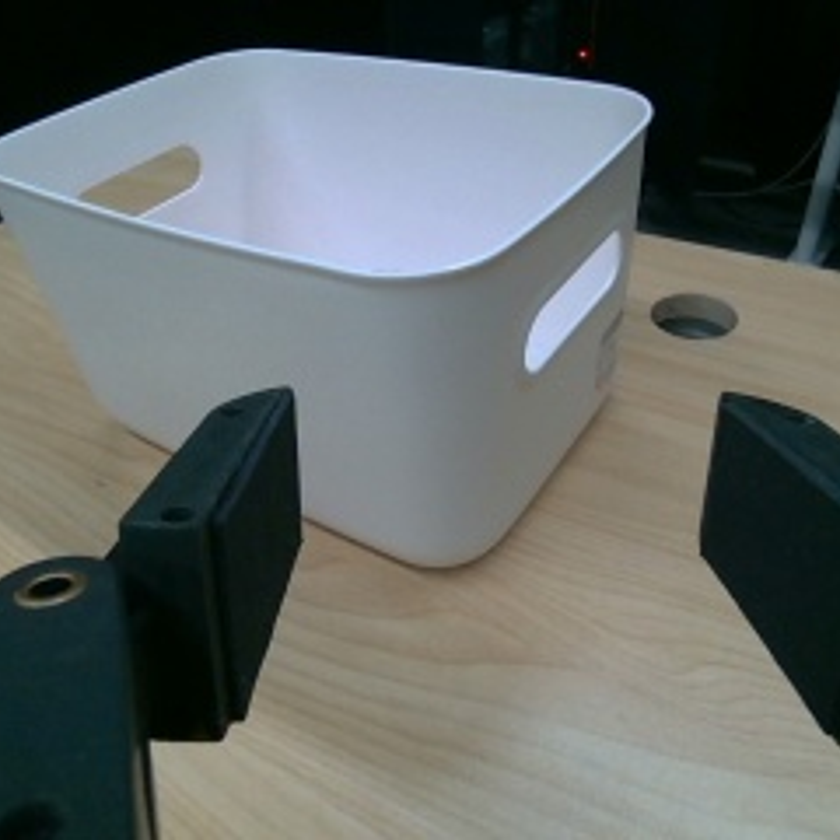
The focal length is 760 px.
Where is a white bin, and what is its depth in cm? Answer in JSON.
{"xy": [288, 285], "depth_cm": 23.6}
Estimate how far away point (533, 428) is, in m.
0.298
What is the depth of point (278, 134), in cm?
44.3
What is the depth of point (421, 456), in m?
0.265
